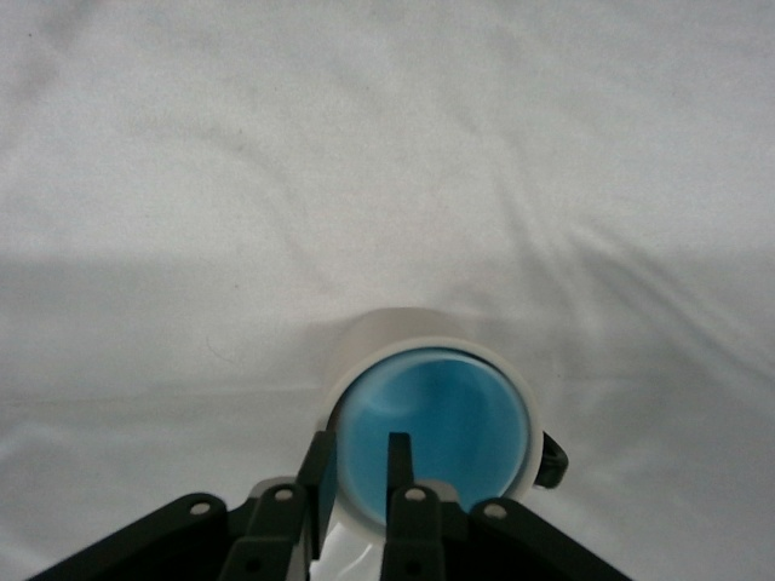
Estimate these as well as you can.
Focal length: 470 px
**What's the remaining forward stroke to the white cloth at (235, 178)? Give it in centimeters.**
9.0 centimeters.

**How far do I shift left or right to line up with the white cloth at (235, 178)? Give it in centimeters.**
7.1 centimeters left.

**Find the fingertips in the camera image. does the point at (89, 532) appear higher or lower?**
Lower.

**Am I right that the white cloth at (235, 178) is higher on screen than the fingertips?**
Yes.

